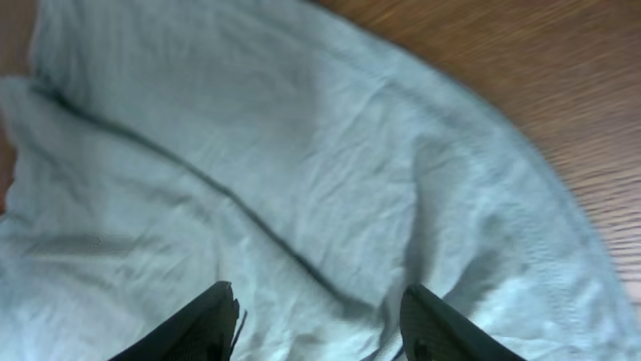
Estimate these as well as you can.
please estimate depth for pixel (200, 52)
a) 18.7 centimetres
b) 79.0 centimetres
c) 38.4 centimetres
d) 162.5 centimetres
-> a)
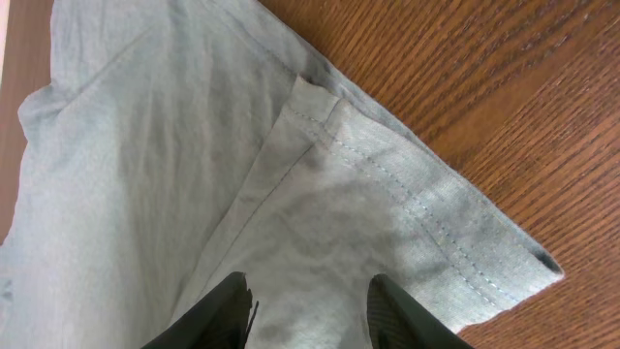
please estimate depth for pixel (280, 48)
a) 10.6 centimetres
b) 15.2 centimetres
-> b)
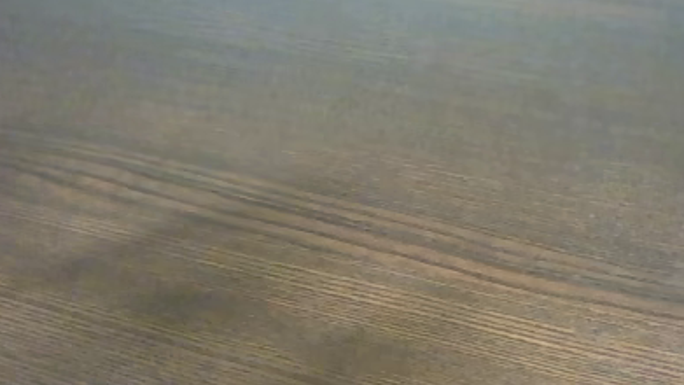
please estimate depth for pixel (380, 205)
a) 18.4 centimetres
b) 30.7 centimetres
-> b)
